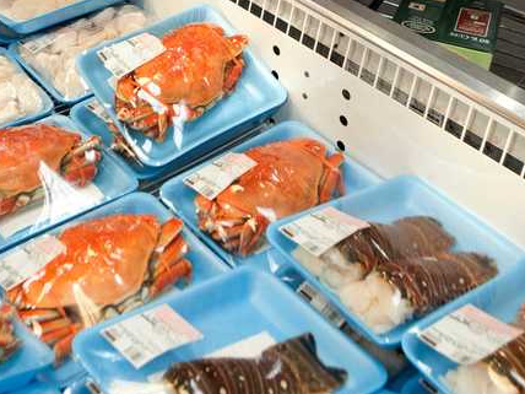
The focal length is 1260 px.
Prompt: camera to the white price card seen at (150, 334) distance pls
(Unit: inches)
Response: 45 inches

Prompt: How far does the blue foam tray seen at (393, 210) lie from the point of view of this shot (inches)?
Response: 51 inches

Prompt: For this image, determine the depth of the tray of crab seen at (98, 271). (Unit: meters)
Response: 1.22 meters

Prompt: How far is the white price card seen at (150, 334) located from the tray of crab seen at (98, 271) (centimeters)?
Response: 10 centimeters

